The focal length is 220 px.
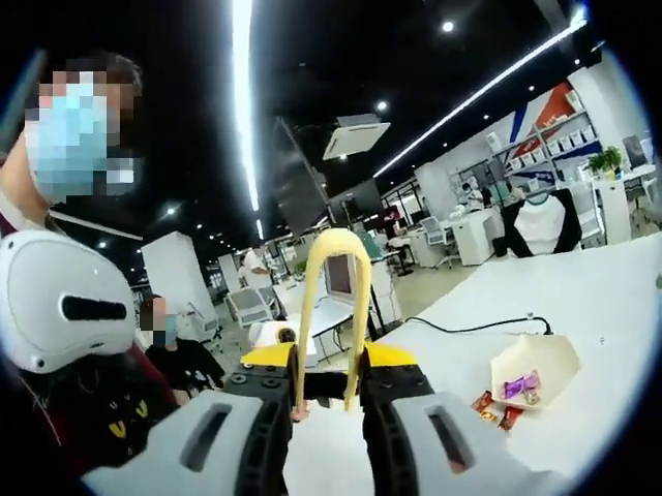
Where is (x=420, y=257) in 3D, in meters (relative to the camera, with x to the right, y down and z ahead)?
(1.881, 0.232, 4.152)

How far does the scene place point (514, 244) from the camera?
0.816 meters

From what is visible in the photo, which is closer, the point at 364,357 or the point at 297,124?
the point at 364,357

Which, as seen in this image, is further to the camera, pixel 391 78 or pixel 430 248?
pixel 430 248

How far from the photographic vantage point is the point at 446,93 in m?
2.563

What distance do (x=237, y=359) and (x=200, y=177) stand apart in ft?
9.525

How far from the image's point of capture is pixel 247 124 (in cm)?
186.1

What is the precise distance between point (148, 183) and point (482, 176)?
547.2cm

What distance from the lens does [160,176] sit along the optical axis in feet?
7.999

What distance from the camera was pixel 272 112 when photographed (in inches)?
92.78

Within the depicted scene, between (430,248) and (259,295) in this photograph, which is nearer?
(259,295)

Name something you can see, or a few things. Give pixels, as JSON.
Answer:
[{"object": "purple wrapped sweet", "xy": [516, 386]}]

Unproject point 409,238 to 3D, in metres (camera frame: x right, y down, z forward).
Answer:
(1.664, -0.170, 4.257)

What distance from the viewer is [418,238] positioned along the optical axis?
405.7 cm

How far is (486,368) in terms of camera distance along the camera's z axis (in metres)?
0.330

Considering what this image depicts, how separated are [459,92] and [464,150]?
216.8 cm

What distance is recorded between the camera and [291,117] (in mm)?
2571

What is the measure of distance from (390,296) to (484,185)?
8.790ft
